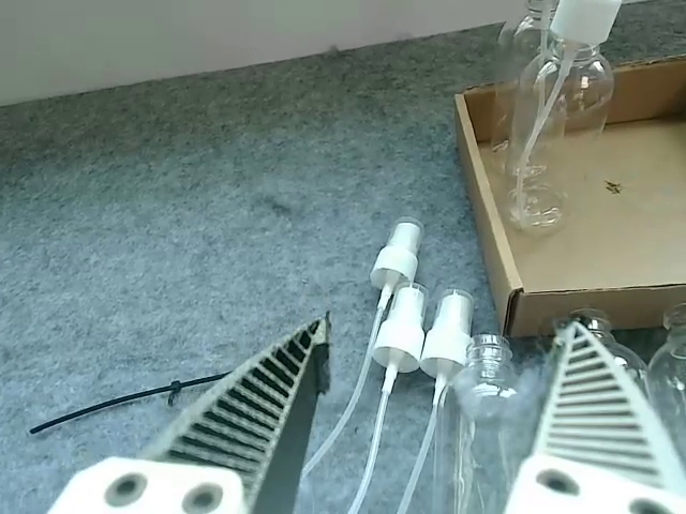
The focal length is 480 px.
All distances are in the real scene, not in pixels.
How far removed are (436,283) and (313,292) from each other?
0.068m

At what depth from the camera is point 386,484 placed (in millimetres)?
204

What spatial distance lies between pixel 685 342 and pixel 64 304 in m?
0.330

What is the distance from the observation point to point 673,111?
30.6cm

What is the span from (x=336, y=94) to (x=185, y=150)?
0.413ft

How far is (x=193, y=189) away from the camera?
1.132 ft

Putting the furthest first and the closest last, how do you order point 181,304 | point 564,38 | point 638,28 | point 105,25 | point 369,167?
point 105,25, point 638,28, point 369,167, point 181,304, point 564,38

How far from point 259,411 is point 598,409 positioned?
0.066m

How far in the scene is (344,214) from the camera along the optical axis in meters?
0.305

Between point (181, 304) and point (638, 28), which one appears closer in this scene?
point (181, 304)

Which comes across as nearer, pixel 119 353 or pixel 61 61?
pixel 119 353

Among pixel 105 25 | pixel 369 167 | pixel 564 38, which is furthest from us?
pixel 105 25

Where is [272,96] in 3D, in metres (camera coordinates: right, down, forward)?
(-0.058, -0.132, 0.401)

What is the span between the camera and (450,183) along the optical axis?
307 millimetres

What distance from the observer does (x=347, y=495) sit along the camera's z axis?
8.05 inches

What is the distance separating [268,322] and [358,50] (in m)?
0.275

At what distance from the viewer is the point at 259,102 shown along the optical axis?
39.8 cm

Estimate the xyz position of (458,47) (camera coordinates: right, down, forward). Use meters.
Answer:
(0.096, -0.173, 0.403)

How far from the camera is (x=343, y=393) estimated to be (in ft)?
0.761

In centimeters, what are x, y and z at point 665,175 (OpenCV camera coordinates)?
(18.7, -4.7, 28.1)

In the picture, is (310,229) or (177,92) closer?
(310,229)

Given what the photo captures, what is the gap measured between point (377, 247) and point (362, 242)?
10 mm

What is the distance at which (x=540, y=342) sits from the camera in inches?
9.11
